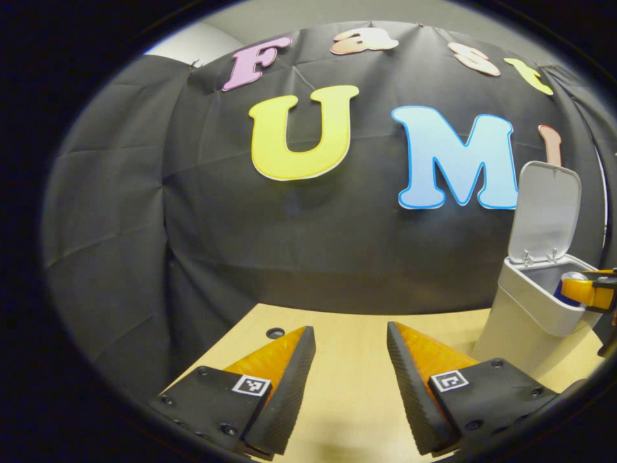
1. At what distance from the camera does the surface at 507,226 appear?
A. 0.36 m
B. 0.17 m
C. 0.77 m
A
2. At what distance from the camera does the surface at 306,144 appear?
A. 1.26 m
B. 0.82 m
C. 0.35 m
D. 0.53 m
D
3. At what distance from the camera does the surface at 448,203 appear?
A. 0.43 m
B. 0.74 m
A
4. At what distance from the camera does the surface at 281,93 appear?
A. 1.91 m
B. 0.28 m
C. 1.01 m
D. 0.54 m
D
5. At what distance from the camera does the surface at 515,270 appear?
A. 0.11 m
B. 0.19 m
B
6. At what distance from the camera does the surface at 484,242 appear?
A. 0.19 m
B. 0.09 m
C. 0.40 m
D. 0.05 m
C
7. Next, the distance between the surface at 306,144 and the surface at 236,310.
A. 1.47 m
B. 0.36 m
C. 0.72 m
C
